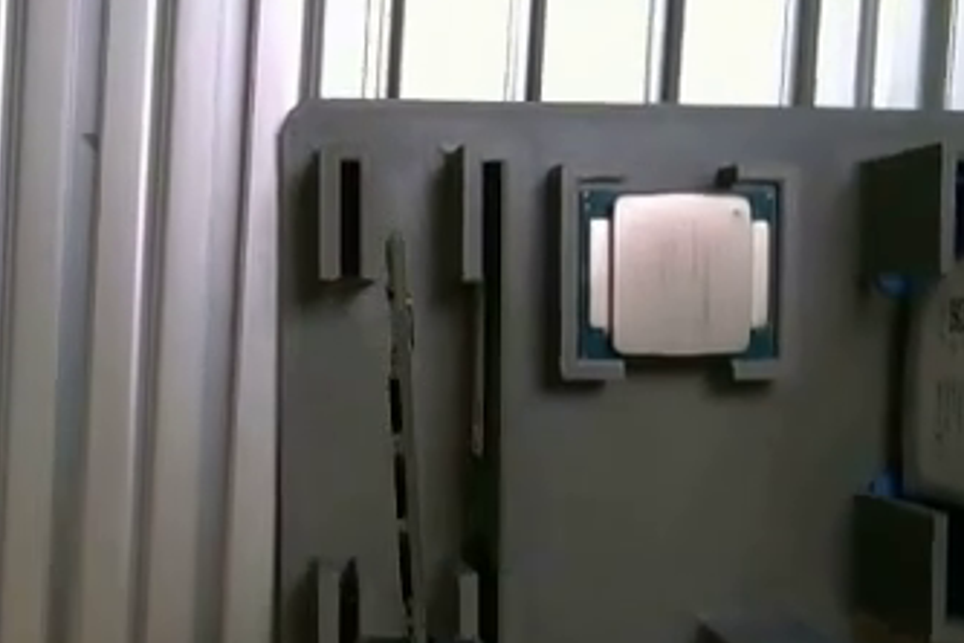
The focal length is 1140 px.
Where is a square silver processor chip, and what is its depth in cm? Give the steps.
Position in the image: (690, 296)
Endpoints: (687, 195), (687, 354)
Size in the image = 354 - 195 = 159 px
True size ≈ 4.1 cm
Distance from the camera = focal length · true size / size in the image = 1140 · 4.1 / 159 = 29.4 cm
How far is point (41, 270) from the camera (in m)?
0.307
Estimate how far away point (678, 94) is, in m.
0.314
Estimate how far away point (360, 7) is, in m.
0.309
